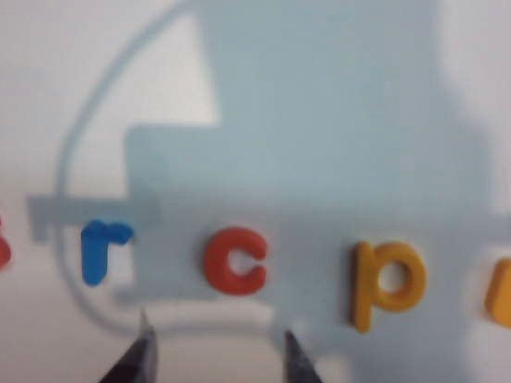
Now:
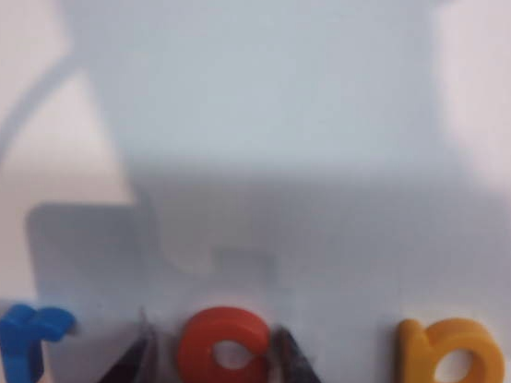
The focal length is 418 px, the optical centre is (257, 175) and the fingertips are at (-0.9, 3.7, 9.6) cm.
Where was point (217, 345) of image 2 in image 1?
[232, 252]
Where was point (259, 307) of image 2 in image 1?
[261, 229]
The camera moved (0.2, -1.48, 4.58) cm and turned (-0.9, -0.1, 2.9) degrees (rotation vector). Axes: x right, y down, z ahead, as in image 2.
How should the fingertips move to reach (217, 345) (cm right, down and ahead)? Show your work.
Same point in image 1: (232, 252)
Lens distortion: small
Corrected for the turn = (232, 252) rotated by (0.9, 0.1, -2.9) degrees = (237, 246)
Parallax in y = 246 − 345 = -99 px
Pixels from centre = 246 − 175 = 71 px
Depth = (focal length × move down − pixels from centre × move ahead) / parallax = (418 × (-1.48) − 71 × 4.58) / (-99) = (-618.64 − 325.18) / (-99) = -943.82 / (-99) = 9.5 cm
Right of the camera = (x − centre x) × depth / focal length = (217 − 257) × 9.5 / 418 = -0.9 cm
Down from the camera = (y − centre y) × depth / focal length = (345 − 175) × 9.5 / 418 = 3.9 cm
From the fingertips = (right, down, depth) − fingertips = (-0.9, 3.9, 9.5) − (-0.9, 3.7, 9.6) = (0.0, 0.2, -0.1) cm
Between the fingers? yes
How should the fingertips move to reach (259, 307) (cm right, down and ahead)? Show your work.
Same point in image 1: (261, 229)
Lens distortion: small
Corrected for the turn = (261, 229) rotated by (0.9, 0.1, -2.9) degrees = (264, 222)
Parallax in y = 222 − 307 = -85 px
Pixels from centre = 222 − 175 = 47 px
Depth = (focal length × move down − pixels from centre × move ahead) / parallax = (418 × (-1.48) − 47 × 4.58) / (-85) = (-618.64 − 215.26) / (-85) = -833.9 / (-85) = 9.8 cm
Right of the camera = (x − centre x) × depth / focal length = (259 − 257) × 9.8 / 418 = 0.0 cm
Down from the camera = (y − centre y) × depth / focal length = (307 − 175) × 9.8 / 418 = 3.1 cm
From the fingertips = (right, down, depth) − fingertips = (0.0, 3.1, 9.8) − (-0.9, 3.7, 9.6) = (0.9, -0.6, 0.2) cm
Between the fingers? maybe
